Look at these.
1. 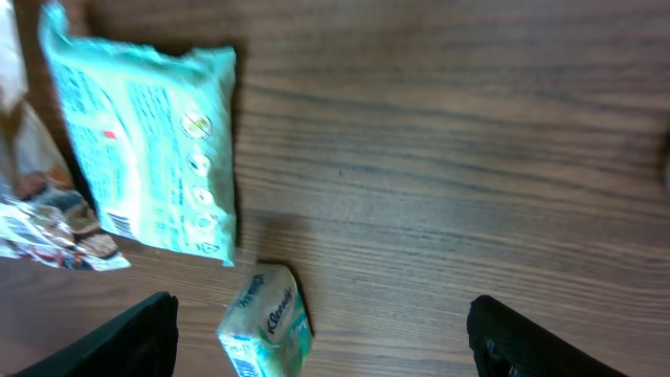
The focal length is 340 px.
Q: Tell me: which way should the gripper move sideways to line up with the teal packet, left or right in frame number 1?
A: Left
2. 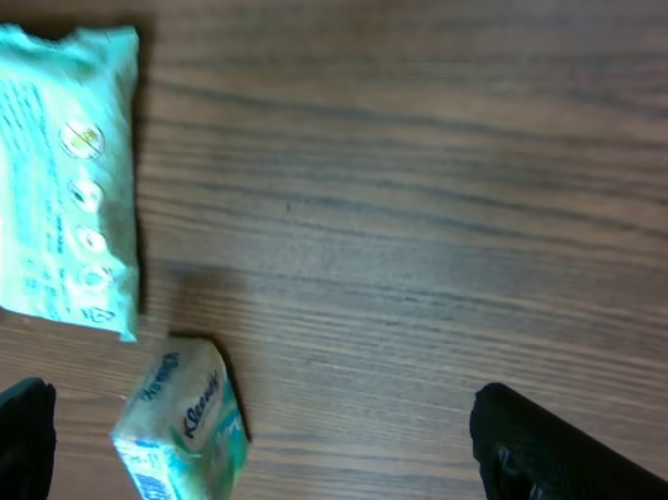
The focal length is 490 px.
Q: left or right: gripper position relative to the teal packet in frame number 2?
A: Right
